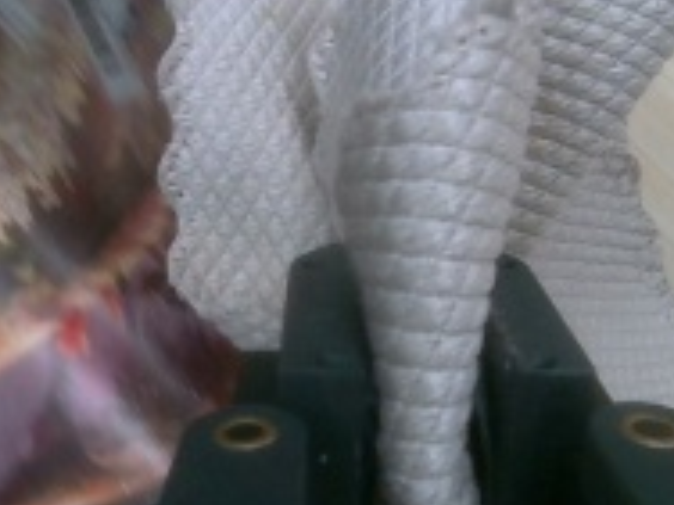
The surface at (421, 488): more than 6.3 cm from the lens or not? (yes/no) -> yes
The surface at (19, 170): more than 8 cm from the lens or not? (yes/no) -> yes
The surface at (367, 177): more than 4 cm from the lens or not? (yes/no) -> yes
